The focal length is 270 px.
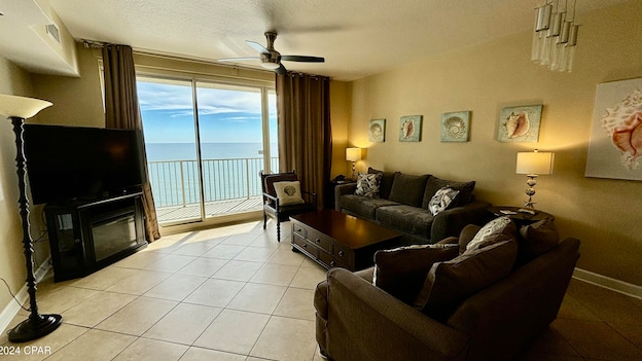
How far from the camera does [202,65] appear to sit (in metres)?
4.08

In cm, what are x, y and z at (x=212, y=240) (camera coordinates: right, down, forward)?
(-157, 86, 384)

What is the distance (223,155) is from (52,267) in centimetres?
329

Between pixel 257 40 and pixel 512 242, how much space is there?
3.29 metres

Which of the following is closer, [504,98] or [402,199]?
[504,98]

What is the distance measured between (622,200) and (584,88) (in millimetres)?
1086

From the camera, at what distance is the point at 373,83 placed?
4.98 metres

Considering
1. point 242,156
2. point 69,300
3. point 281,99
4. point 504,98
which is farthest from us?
point 242,156

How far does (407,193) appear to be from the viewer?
3.95m

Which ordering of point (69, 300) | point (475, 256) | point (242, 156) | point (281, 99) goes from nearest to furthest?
point (475, 256), point (69, 300), point (281, 99), point (242, 156)

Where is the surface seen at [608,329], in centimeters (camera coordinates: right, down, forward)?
(212, 110, 200)

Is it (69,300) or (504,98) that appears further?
(504,98)

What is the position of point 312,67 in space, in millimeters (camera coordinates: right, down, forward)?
(-146, -1881, 4459)

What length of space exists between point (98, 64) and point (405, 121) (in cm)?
438

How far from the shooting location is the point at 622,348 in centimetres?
182

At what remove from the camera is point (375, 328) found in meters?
1.22

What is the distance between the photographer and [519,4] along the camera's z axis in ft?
7.91

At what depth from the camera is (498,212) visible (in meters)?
2.80

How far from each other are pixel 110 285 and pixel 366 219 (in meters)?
3.06

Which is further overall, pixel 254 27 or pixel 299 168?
pixel 299 168

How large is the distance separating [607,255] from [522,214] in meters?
0.83

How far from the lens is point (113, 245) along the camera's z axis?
3.11 metres

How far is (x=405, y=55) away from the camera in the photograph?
3.84 meters
